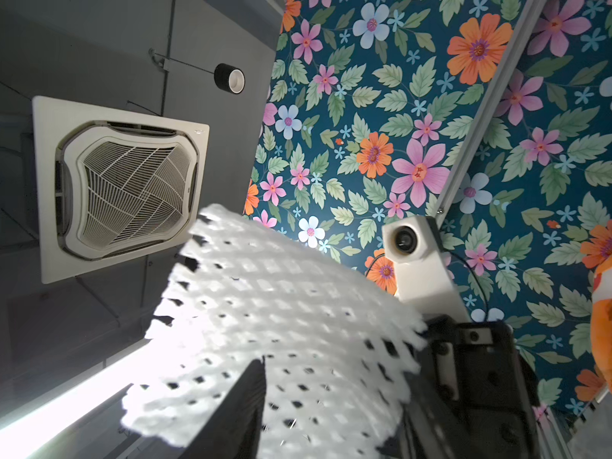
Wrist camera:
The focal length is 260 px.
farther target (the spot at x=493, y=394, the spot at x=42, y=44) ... spot at x=42, y=44
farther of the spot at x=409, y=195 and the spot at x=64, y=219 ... spot at x=64, y=219
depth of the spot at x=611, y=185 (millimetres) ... 443
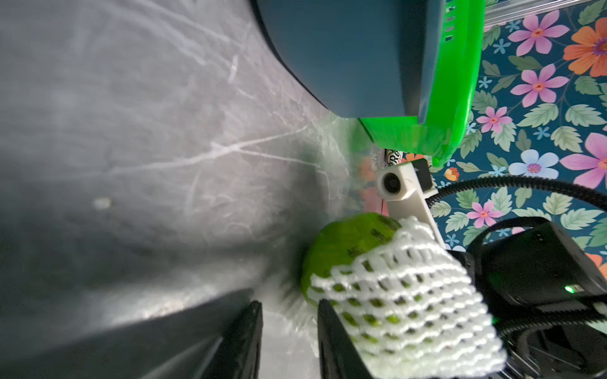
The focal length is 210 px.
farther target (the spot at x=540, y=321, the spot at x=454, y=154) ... spot at x=454, y=154
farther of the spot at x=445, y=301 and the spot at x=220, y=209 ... spot at x=445, y=301
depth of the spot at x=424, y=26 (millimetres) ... 64
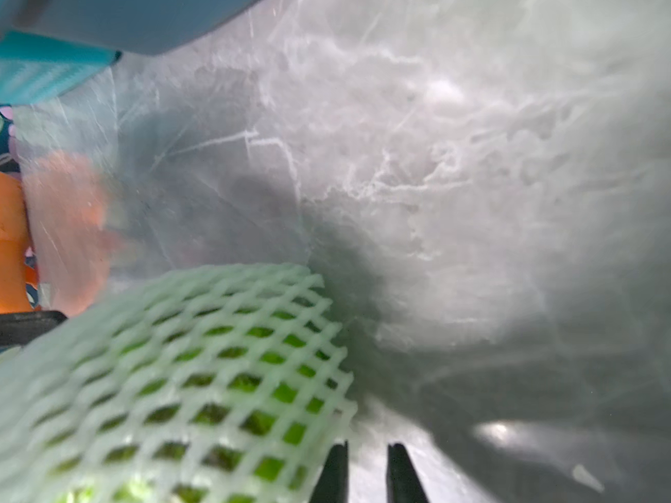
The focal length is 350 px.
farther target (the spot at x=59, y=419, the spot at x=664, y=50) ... spot at x=59, y=419
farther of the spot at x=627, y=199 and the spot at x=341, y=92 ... spot at x=341, y=92
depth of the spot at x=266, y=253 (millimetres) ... 147
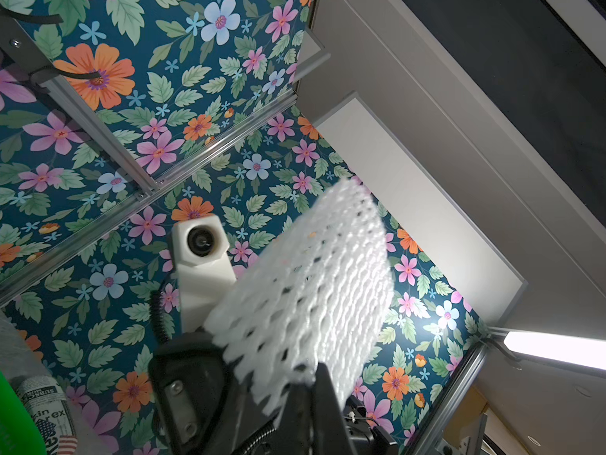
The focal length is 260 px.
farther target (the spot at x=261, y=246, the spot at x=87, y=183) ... spot at x=261, y=246
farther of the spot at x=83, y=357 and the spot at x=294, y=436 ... spot at x=83, y=357
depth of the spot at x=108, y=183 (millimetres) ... 642
